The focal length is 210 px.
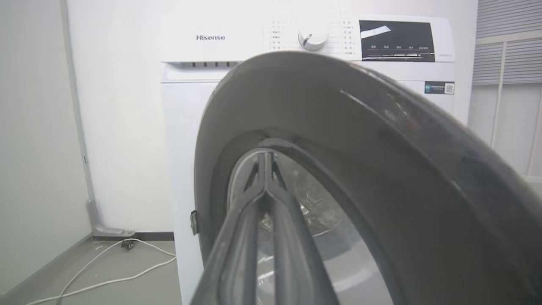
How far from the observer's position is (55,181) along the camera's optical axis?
861mm

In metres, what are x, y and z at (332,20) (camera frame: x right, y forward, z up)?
(0.124, 0.406, 0.253)

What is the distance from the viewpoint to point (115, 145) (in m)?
1.002

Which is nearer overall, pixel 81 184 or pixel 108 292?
pixel 108 292

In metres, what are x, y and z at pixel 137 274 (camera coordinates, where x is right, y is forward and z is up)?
(-0.570, 0.870, -0.548)

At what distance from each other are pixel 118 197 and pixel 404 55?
4.325 ft

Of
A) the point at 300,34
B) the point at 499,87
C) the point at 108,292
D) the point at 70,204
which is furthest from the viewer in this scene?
the point at 499,87

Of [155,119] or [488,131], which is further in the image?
[488,131]

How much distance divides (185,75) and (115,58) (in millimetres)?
782

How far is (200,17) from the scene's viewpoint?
0.398 meters

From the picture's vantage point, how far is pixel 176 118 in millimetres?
412

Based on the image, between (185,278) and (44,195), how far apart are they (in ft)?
2.669

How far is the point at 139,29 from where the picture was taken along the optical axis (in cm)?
88.8

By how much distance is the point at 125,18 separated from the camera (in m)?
0.877

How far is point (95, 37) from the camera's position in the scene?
89.0 centimetres

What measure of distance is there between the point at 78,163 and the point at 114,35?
24.88 inches

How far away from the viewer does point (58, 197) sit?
2.877 ft

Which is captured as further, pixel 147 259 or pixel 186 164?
pixel 147 259

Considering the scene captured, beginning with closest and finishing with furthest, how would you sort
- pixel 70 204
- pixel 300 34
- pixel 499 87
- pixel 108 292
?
1. pixel 300 34
2. pixel 108 292
3. pixel 70 204
4. pixel 499 87

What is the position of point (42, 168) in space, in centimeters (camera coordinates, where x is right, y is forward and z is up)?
(-92.9, 80.2, -8.5)

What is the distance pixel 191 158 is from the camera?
424 mm

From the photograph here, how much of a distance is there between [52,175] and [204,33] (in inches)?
38.67

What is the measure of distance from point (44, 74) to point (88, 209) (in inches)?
26.12
